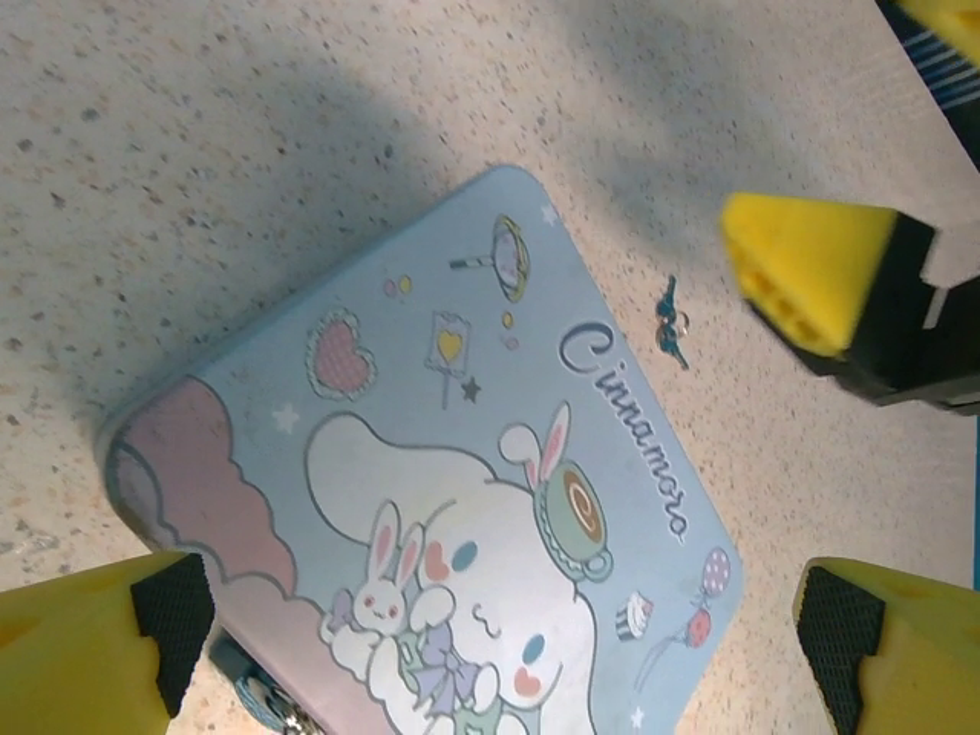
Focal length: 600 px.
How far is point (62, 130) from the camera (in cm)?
16.4
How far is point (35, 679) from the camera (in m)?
0.061
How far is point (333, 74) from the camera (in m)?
0.214
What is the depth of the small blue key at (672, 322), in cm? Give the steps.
Actual span: about 4.4 cm
Edges: (672, 276), (672, 356)
Span in the image = 356 - 276 = 80 px
Depth = focal length * actual span / span in the image = 600 * 4.4 / 80 = 33.0 cm
